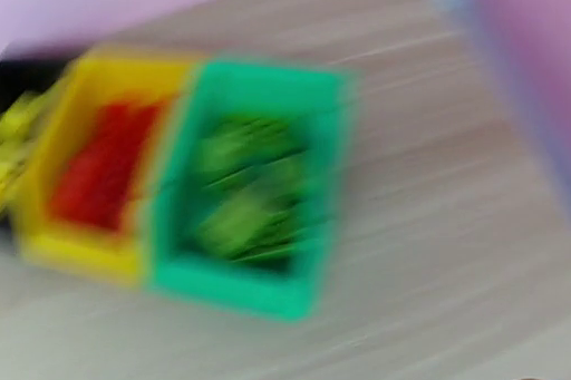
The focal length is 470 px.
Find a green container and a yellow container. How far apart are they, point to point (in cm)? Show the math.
Green container: at (311, 97), depth ≈ 37.2 cm
Yellow container: at (109, 74), depth ≈ 39.2 cm
Difference across the image ≈ 18.2 cm
Depth difference = 39.2 - 37.2 = 2.0 cm
Straight-line distance = √(difference across the image² + depth difference²) = √(18.2² + 2.0²) = 18.3 cm
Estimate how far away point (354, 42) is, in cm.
47.7
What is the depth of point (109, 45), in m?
0.50
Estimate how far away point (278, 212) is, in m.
0.35
